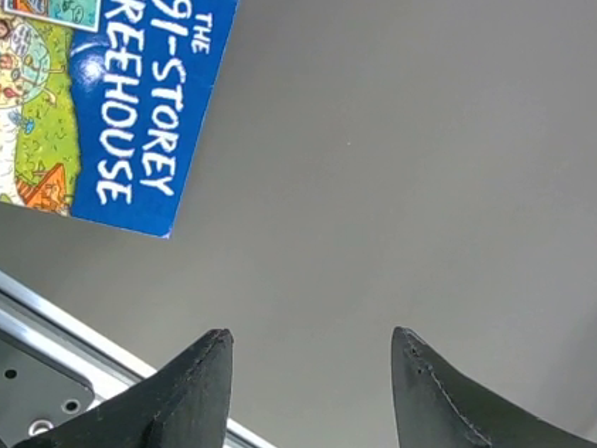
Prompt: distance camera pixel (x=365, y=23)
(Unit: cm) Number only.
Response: 33.6

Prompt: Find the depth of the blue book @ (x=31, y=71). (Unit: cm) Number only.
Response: 25.6

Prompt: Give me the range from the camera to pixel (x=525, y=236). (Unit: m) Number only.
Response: 0.434

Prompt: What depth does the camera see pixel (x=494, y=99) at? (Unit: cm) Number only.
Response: 38.6

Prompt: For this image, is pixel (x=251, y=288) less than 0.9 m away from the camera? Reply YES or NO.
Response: YES

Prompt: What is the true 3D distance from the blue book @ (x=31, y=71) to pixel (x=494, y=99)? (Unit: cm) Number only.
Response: 28.7

